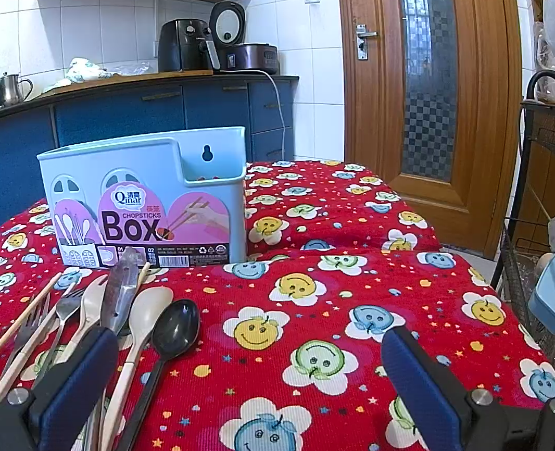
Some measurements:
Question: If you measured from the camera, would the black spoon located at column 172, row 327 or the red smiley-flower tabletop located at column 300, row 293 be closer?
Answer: The black spoon sits closer.

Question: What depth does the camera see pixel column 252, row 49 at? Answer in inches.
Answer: It's roughly 54.0 in from the lens.

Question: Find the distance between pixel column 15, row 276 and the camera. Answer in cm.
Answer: It's about 23.3 cm away.

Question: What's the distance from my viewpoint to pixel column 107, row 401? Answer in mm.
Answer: Roughly 127 mm from the viewpoint.

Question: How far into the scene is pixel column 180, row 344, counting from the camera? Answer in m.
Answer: About 0.163 m from the camera.

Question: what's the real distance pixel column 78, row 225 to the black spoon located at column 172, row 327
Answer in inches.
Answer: 5.7 in

